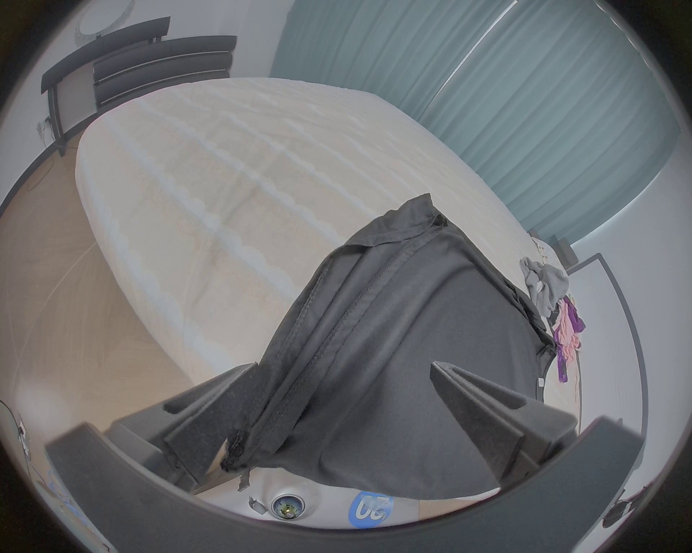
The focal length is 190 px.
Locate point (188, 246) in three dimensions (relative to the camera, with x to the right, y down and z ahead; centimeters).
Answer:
(-13.3, -2.5, 13.1)

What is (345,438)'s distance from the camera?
0.395 feet

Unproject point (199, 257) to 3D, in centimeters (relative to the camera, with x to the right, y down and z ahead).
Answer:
(-12.0, -1.5, 13.2)

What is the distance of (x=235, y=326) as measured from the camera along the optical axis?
12.5 centimetres

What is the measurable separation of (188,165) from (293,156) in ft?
0.458

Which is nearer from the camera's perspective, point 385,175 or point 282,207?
point 282,207

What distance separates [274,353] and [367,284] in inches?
4.20

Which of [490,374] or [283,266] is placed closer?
[283,266]

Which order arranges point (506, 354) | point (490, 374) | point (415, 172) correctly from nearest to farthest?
point (490, 374) < point (506, 354) < point (415, 172)

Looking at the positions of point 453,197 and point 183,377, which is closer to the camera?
point 183,377

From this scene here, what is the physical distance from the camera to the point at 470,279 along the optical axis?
0.911ft

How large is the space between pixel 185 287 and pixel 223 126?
260 millimetres

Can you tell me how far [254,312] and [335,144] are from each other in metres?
0.318

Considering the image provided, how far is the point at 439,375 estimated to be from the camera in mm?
80

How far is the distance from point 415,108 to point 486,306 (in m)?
1.606

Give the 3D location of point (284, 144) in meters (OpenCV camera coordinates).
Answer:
(-0.090, -0.199, 0.241)

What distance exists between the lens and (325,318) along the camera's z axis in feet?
0.503

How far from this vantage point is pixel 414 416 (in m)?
0.148

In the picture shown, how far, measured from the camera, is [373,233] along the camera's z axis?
221 mm

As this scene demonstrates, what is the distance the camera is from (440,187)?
418 millimetres

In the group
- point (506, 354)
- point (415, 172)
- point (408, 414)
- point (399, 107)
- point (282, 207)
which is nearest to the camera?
point (408, 414)

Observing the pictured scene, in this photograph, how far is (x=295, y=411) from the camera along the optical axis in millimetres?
115

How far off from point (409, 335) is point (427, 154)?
643mm
